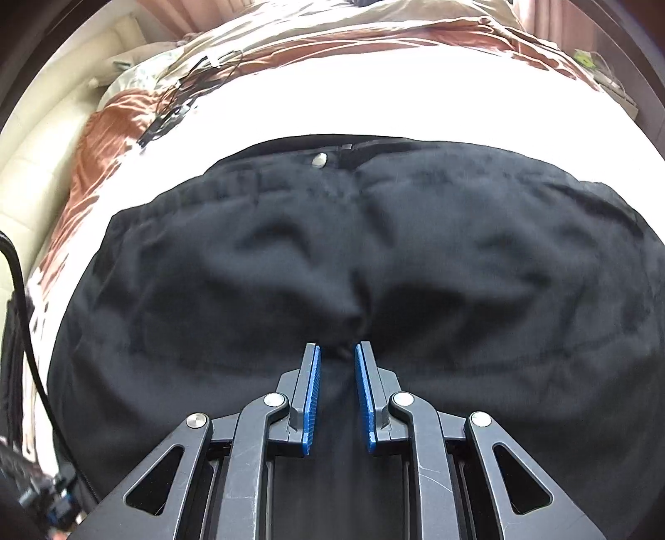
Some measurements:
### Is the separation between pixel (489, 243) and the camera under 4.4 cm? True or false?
False

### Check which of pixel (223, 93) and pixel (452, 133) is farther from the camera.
Pixel (223, 93)

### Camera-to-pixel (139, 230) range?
16.3 cm

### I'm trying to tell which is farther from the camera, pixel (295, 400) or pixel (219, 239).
Pixel (219, 239)

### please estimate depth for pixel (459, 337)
9.8 cm

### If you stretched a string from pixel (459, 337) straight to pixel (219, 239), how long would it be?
13.7 cm

